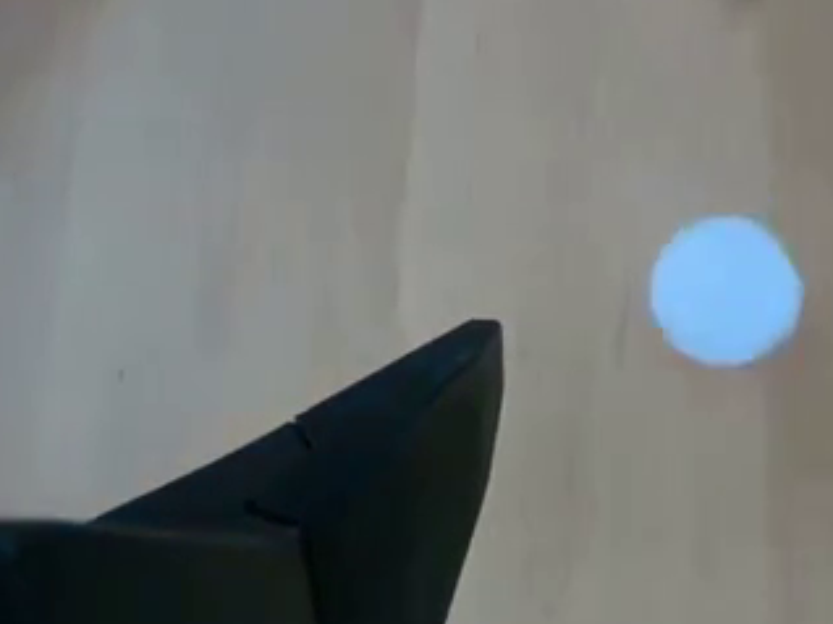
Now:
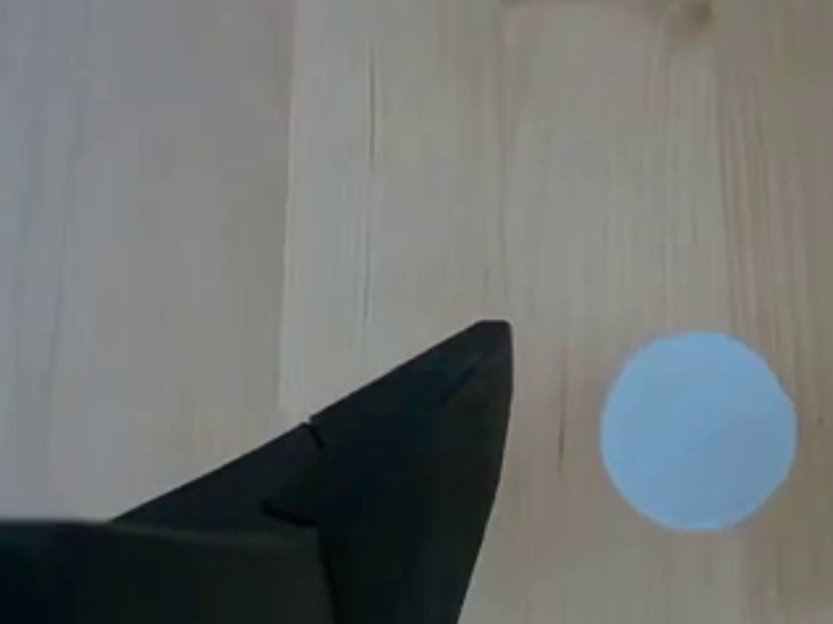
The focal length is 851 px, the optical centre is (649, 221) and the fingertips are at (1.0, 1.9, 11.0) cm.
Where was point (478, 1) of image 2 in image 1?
out of view
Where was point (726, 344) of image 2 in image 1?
[751, 228]
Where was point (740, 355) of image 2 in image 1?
[760, 245]
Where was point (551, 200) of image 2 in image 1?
[622, 145]
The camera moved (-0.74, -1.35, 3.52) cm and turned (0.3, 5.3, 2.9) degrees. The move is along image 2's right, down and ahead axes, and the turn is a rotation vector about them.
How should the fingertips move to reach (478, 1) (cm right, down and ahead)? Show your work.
In image 1: out of view, so can't triangulate
Depth by eye ≈ 19.3 cm
Right of the camera = (x - centre x) × depth / focal length = (478 - 649) × 19.3 / 851 = -3.9 cm
Down from the camera = (y - centre y) × depth / focal length = (1 - 221) × 19.3 / 851 = -5.0 cm
From the fingertips = (right, down, depth) - fingertips = (-3.9, -5.0, 19.3) - (1.0, 1.9, 11.0) = (-4.9, -6.9, 8.3) cm
Between the fingers? no
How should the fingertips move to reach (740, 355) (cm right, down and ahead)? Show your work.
In image 1: (760, 245)
Lens distortion: small
Without the rotation = (760, 245) rotated by (-0.3, -5.3, -2.9) degrees = (682, 246)
Parallax in y = 246 - 355 = -109 px
Pixels from centre = 246 - 221 = 25 px
Depth = (focal length × move down - pixels from centre × move ahead) / parallax = (851 × (-1.35) - 25 × 3.52) / (-109) = (-1148.85 - 88) / (-109) = -1236.85 / (-109) = 11.3 cm
Right of the camera = (x - centre x) × depth / focal length = (740 - 649) × 11.3 / 851 = 1.2 cm
Down from the camera = (y - centre y) × depth / focal length = (355 - 221) × 11.3 / 851 = 1.8 cm
From the fingertips = (right, down, depth) - fingertips = (1.2, 1.8, 11.3) - (1.0, 1.9, 11.0) = (0.2, -0.1, 0.3) cm
Between the fingers? yes
